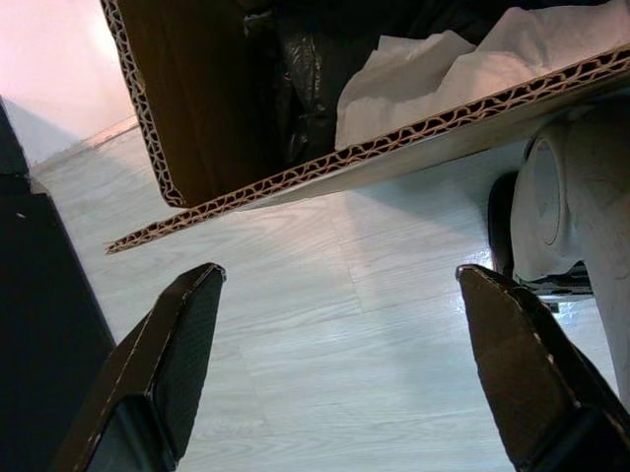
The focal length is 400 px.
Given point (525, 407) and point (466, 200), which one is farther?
point (466, 200)

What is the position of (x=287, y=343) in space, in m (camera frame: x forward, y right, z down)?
(0.685, -0.047, 0.183)

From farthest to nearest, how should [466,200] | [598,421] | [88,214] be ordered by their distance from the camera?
[88,214] > [466,200] > [598,421]

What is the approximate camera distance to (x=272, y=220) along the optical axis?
0.657 m

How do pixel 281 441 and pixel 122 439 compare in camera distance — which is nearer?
pixel 122 439

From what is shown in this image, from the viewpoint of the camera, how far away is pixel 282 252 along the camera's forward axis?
0.660 metres

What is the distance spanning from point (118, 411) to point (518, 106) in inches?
4.90

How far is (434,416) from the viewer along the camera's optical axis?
63.2 cm

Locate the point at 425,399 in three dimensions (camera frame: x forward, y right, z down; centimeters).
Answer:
(63.1, 17.4, 25.9)

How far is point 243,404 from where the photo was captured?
73.8 cm

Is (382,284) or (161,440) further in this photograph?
(382,284)

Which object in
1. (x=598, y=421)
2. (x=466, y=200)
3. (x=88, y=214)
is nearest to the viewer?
(x=598, y=421)

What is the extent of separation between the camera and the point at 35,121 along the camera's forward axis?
2.398 feet

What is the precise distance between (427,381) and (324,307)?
197 millimetres

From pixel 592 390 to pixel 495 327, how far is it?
2.5 centimetres

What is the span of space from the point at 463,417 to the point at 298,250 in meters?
0.366

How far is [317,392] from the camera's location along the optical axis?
0.684m

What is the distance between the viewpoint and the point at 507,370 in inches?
3.25

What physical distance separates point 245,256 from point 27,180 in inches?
18.39

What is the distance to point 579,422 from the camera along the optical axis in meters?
0.064

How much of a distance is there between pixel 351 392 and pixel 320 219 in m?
0.293

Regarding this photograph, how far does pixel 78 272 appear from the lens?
80.8cm

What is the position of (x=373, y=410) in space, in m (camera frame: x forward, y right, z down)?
(0.661, 0.096, 0.288)
